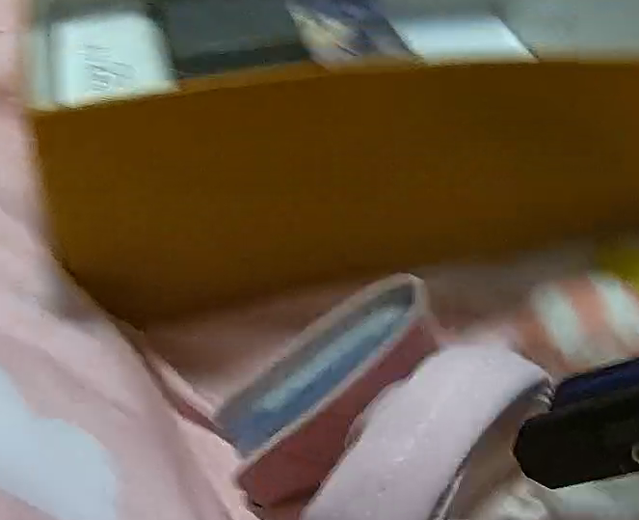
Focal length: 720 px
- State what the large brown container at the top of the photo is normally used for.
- Holding and storing items
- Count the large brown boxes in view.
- There is one large brown box.
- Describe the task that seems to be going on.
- Items on a pink fabric surface may be being sorted or packed, though the exact task isn't clear.
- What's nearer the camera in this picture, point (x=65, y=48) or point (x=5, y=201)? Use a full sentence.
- Weighing point (x=65, y=48) against point (x=5, y=201) for camera distance, the nearer is point (x=5, y=201).
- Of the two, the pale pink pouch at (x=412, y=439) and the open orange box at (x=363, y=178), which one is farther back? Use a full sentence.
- Between the pale pink pouch at (x=412, y=439) and the open orange box at (x=363, y=178), the object deeper in the scene is the open orange box.
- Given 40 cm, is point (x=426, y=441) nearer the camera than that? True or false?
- True
